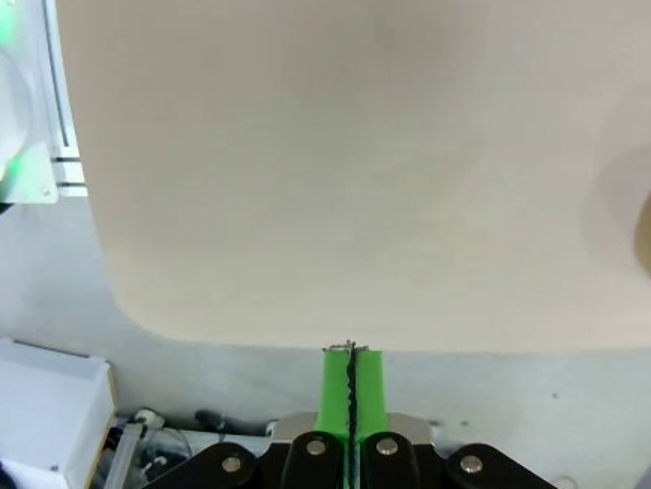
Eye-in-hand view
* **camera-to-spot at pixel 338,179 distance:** 37.1 cm
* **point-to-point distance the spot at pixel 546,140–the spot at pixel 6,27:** 49.6 cm
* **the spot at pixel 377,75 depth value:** 32.9 cm
